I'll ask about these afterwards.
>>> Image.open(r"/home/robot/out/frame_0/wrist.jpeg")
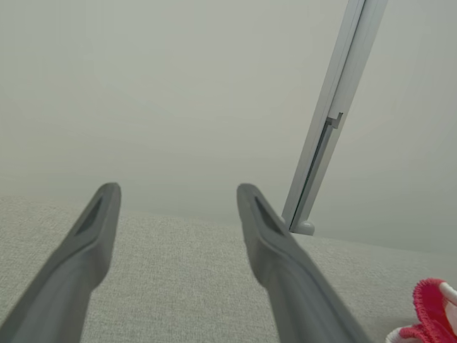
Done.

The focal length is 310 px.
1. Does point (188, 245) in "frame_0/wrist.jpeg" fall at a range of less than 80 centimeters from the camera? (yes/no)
yes
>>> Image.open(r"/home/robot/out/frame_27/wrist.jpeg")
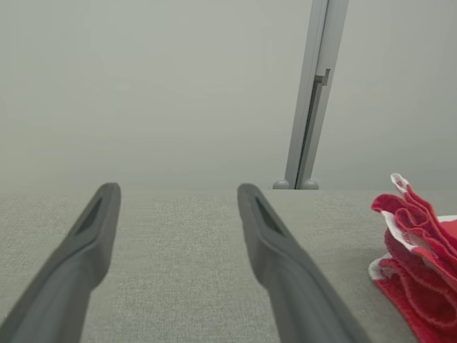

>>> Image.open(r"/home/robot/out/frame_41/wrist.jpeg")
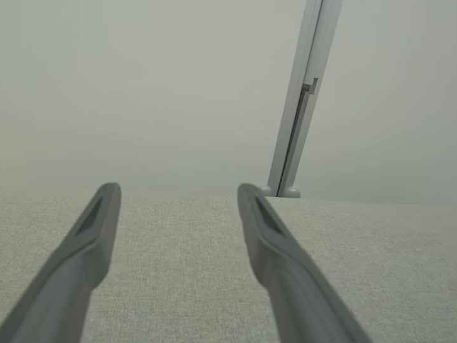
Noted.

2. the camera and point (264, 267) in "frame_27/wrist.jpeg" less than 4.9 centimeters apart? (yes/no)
no
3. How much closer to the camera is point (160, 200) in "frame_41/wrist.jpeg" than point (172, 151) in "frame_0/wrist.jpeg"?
28.2 centimeters
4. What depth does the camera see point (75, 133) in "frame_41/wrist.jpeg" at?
around 68.5 centimeters
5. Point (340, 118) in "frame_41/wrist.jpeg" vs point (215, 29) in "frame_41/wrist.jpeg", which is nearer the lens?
point (215, 29) in "frame_41/wrist.jpeg"
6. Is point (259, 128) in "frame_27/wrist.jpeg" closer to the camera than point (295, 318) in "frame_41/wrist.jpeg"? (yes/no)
no
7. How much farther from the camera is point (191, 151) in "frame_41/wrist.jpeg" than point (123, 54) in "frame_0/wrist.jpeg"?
12.2 centimeters
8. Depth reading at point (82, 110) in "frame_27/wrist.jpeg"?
around 68.0 centimeters
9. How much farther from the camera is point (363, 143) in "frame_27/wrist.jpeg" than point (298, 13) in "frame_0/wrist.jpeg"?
16.8 centimeters
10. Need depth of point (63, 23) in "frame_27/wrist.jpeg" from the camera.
around 60.0 centimeters
